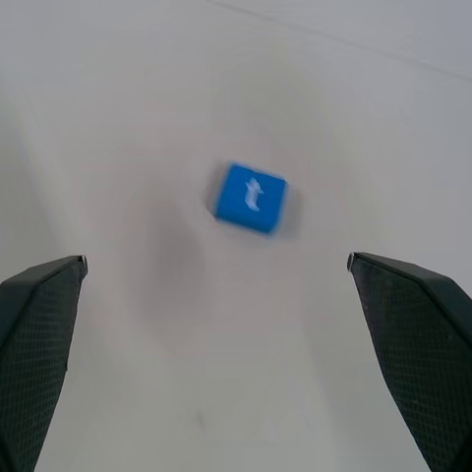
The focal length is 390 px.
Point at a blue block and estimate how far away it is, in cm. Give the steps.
Pixel: (250, 202)
Edges: (222, 189), (281, 208)
Apparent size = sqrt((281 - 222)^2 + (208 - 189)^2) = 62 px
True size ≈ 3.1 cm
Depth = focal length * true size / apparent size = 390 * 3.1 / 62 = 19.5 cm
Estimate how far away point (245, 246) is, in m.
0.194
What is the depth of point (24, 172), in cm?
20.2
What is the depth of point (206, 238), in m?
0.194
